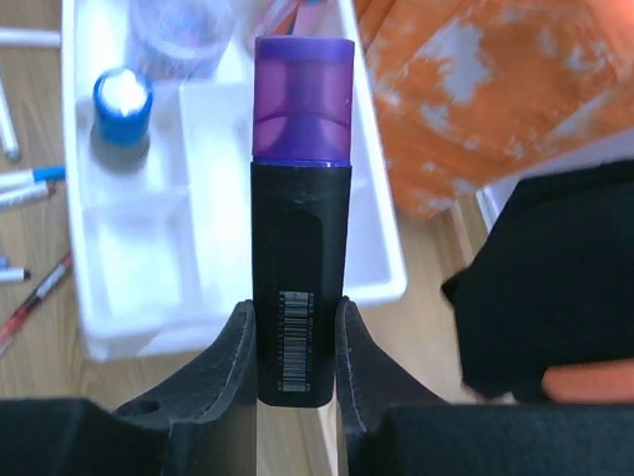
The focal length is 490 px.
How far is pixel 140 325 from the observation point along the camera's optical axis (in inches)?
9.49

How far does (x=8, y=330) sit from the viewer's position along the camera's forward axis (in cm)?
41.1

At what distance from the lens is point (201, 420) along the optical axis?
2.68 inches

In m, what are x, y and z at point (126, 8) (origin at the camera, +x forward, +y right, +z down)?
(0.316, -0.123, -0.148)

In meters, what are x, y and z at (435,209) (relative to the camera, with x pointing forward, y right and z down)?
(0.538, 0.130, -0.031)

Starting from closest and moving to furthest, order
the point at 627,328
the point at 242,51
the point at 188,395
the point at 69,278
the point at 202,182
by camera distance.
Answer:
the point at 188,395
the point at 627,328
the point at 202,182
the point at 242,51
the point at 69,278

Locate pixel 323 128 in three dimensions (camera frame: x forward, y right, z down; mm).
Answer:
(126, 2, -28)

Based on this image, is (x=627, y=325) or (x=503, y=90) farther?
(x=503, y=90)

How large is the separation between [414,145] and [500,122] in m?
0.078

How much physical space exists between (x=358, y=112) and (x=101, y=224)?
0.163 metres

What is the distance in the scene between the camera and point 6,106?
1.525ft

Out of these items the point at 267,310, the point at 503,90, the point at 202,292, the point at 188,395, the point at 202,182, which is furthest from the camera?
the point at 503,90

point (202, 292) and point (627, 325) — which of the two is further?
point (202, 292)

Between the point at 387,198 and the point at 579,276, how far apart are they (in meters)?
0.109

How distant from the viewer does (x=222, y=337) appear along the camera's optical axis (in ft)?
0.373

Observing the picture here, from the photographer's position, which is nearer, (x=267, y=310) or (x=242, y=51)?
(x=267, y=310)

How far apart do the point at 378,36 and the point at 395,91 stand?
53 mm

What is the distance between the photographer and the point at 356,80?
0.994 feet

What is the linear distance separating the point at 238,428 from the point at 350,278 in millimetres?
226

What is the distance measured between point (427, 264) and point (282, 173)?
505 mm

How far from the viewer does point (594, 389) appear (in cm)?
20.7

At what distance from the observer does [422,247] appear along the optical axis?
2.004 ft

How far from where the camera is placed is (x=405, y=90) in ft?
1.319
